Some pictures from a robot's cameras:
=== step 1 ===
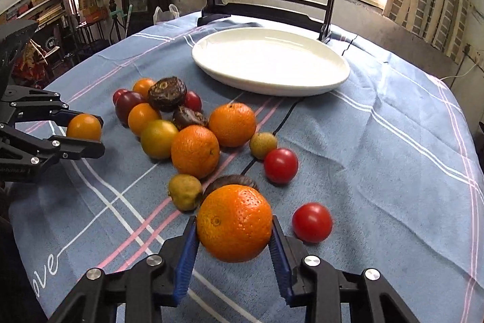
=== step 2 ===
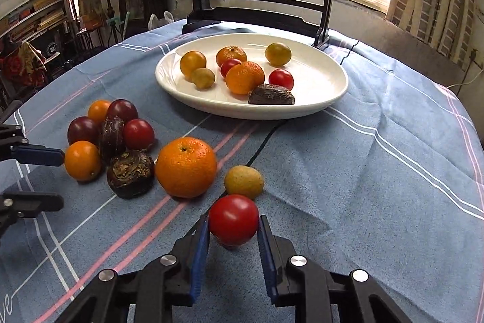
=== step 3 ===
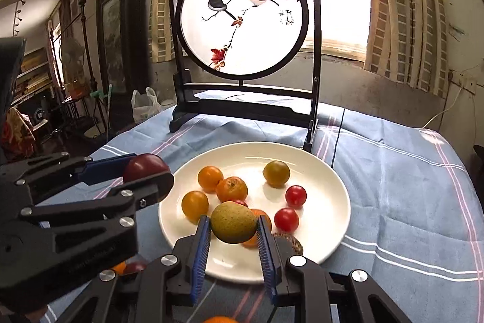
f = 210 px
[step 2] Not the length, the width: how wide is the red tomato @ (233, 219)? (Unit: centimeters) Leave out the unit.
2.8
